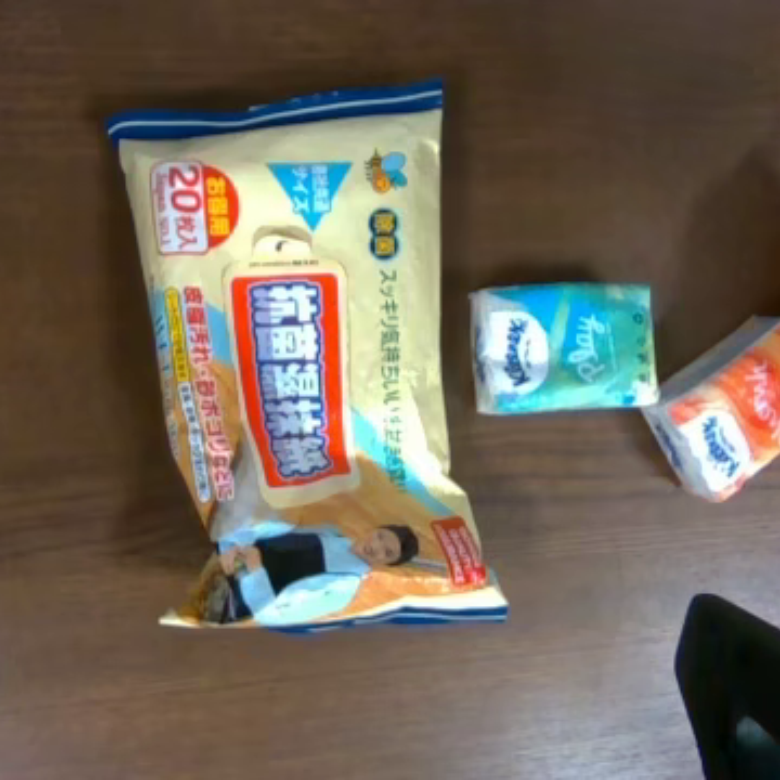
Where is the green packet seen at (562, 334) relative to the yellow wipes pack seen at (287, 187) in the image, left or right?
right
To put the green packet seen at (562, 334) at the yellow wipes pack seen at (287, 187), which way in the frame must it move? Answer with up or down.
up
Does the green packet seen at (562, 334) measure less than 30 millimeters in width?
Nope
